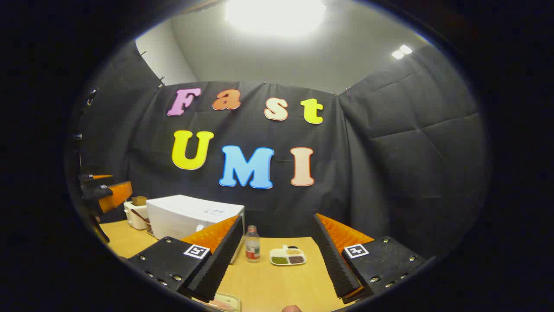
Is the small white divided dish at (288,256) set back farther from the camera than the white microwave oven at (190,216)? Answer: yep
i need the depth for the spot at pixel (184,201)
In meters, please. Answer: approximately 0.548 metres
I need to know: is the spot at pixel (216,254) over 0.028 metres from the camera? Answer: yep
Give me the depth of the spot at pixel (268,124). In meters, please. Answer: approximately 0.984 metres
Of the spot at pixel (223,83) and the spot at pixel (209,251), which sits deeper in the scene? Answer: the spot at pixel (223,83)
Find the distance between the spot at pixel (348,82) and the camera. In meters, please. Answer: approximately 2.370 metres
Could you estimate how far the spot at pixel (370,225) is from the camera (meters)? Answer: approximately 0.583 metres
